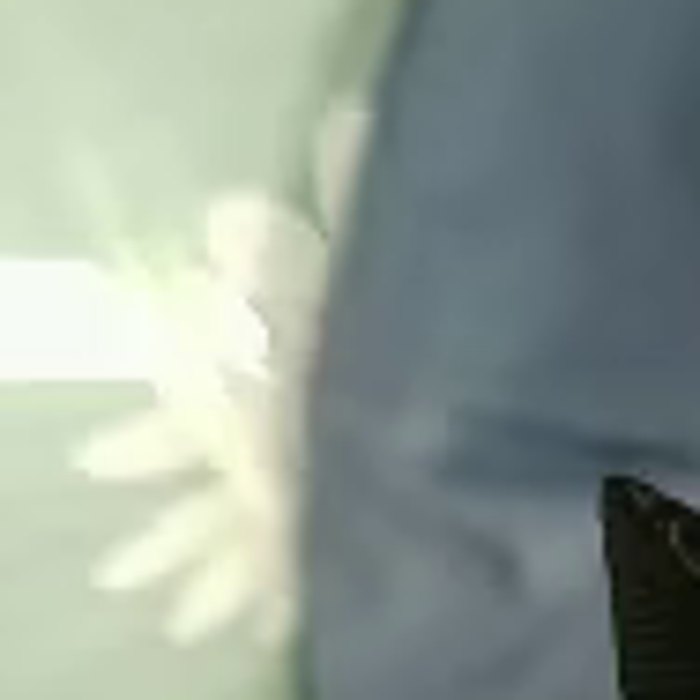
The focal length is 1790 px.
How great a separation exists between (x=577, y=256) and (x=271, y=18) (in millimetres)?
84

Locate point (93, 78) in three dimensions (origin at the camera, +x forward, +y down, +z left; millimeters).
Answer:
(219, -34, 32)

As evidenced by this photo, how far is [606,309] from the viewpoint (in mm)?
306

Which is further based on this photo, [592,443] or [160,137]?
[592,443]

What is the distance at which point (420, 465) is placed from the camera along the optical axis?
0.304 metres

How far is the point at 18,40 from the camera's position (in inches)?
8.29

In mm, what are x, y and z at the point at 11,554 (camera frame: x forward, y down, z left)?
(261, 30, 49)

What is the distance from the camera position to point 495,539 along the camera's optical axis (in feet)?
1.085

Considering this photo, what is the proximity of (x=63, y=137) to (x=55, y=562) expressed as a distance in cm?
7.5

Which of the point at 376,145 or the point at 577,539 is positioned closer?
the point at 376,145

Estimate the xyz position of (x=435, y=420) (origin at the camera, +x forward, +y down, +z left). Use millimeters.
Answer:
(298, 12, -14)

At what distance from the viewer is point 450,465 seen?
30.8cm

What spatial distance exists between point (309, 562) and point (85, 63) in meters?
0.114

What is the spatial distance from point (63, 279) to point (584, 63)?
0.281 ft

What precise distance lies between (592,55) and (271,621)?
0.364 feet

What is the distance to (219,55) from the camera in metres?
0.228

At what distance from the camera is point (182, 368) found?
10.17 inches

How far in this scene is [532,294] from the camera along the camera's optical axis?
0.292 m

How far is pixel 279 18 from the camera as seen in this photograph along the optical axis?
0.754 ft

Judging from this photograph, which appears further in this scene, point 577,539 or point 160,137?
point 577,539

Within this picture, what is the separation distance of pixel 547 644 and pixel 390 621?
5.1 cm
